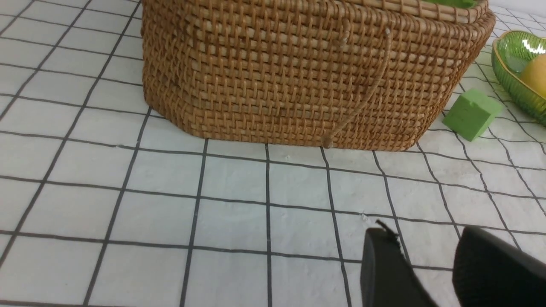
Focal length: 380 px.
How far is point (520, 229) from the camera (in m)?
0.315
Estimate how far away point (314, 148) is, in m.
0.331
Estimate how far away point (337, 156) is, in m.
0.330
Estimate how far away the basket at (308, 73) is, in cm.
30.1
